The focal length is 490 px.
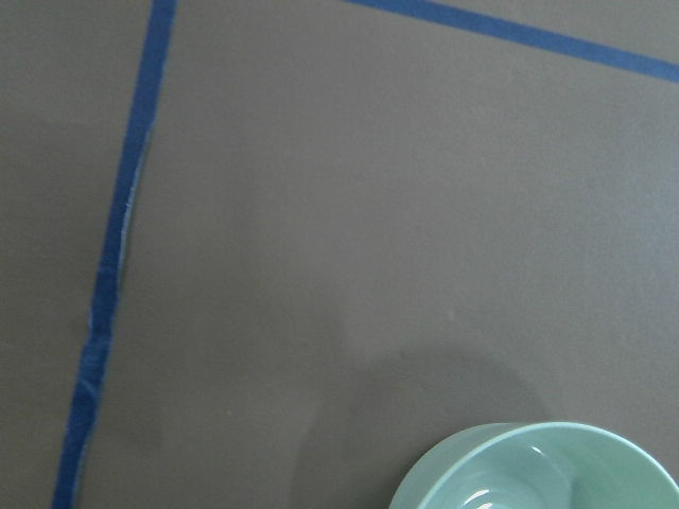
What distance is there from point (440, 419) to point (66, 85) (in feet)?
0.667

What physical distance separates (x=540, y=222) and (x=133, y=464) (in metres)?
0.198

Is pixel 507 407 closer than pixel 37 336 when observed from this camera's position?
No

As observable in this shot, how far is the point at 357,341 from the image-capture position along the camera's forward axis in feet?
0.674

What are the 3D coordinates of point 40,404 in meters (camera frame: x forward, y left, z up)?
(0.182, 0.110, -0.054)

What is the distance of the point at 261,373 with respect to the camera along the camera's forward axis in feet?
0.647

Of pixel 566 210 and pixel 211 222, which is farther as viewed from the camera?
pixel 566 210

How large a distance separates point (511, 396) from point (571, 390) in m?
0.029

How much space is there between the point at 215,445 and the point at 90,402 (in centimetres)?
4.9

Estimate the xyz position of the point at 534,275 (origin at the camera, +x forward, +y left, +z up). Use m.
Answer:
(0.223, -0.088, -0.008)

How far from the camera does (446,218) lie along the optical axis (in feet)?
0.713

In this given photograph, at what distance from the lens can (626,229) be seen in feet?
0.766

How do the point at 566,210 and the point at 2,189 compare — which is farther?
the point at 566,210

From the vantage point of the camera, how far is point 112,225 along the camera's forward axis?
192 millimetres

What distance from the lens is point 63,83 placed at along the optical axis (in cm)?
19.3

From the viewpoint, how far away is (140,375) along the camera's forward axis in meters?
0.189

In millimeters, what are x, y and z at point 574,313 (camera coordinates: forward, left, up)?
(225, -107, -25)

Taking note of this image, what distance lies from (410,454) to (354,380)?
3.9 centimetres

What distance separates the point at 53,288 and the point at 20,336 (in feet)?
0.068

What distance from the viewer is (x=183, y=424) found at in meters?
0.190

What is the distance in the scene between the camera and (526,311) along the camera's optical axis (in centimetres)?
22.1
